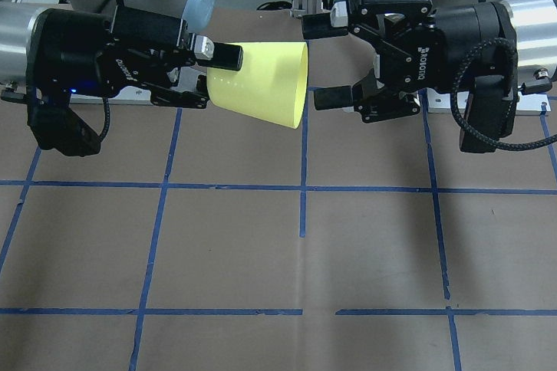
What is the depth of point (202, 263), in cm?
89.0
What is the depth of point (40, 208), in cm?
92.5
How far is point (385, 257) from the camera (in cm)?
90.4
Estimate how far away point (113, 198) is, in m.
0.942
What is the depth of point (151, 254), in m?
0.893
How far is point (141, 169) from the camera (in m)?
0.976
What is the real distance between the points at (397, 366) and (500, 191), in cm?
39.0
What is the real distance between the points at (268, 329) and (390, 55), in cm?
50.8
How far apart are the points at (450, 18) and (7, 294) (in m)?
0.781
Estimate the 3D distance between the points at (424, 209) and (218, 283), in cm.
38.0
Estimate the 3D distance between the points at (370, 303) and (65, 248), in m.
0.516
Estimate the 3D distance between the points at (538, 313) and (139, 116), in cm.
81.5
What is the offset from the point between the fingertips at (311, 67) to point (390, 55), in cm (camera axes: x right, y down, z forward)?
7.0, -0.1, -2.7
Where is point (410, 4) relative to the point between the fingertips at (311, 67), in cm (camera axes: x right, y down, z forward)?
8.2, -2.8, -6.9
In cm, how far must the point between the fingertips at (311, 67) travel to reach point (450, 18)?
12.9
